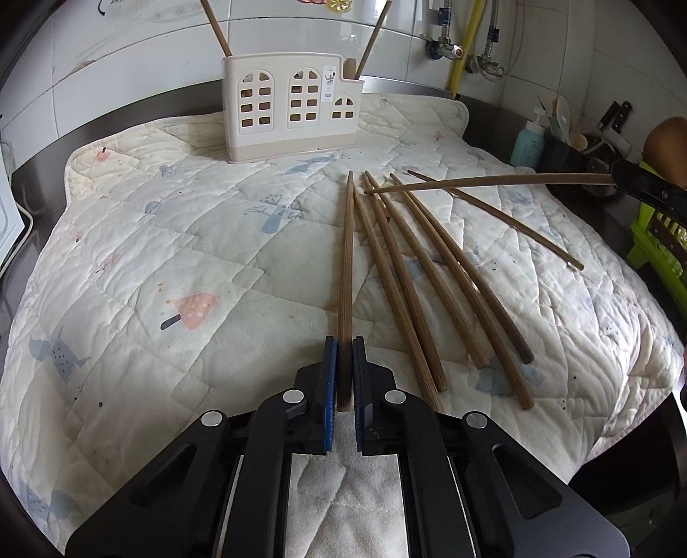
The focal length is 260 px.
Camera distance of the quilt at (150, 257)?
The camera is 161 mm from the quilt at (150, 257).
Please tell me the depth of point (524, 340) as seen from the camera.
Point (524, 340) sits about 138 mm away.
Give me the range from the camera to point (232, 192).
Around 236 mm.
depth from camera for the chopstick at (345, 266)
The chopstick at (345, 266) sits about 168 mm away.
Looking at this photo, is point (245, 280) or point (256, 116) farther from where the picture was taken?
Point (256, 116), I'd say.
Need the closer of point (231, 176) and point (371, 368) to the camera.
Point (371, 368), I think.
